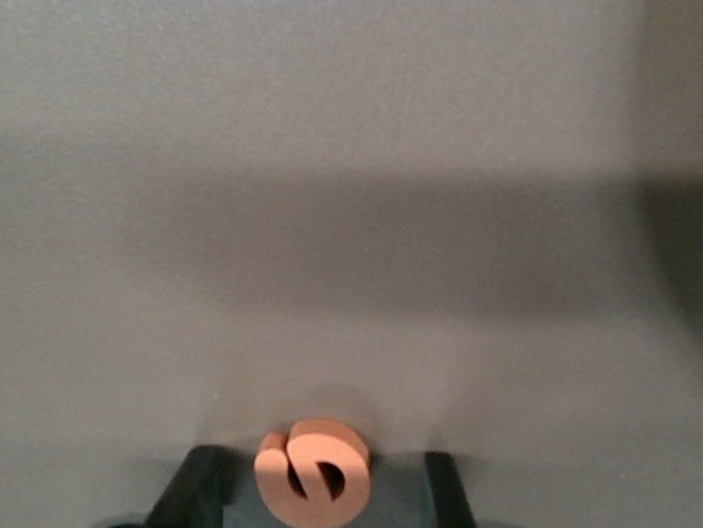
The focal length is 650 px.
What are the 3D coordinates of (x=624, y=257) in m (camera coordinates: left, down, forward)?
(-0.058, -0.002, 0.136)

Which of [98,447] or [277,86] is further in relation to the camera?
[98,447]

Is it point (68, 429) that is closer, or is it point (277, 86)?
point (277, 86)

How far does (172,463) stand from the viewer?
6.11 inches

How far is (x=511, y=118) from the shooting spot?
13.0cm

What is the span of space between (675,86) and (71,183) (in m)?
0.125

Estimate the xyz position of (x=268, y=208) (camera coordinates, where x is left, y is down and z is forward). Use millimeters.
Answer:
(17, -12, 137)

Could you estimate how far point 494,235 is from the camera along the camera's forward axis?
13.7 cm

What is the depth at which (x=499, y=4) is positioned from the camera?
12.4 centimetres

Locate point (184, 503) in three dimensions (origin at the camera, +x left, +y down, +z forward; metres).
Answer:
(0.034, 0.049, 0.134)

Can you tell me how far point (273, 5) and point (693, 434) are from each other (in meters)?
0.131

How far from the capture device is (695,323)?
5.49 inches

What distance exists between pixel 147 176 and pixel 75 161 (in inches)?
0.61

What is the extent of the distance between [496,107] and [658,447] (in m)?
0.087

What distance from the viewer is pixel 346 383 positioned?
0.485ft

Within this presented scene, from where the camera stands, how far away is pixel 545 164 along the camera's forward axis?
132mm

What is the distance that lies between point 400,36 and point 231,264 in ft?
0.192

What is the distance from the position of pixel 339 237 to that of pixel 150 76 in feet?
0.164

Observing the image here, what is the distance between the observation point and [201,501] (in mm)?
143

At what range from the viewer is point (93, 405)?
15.2 cm

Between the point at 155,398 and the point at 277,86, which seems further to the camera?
the point at 155,398
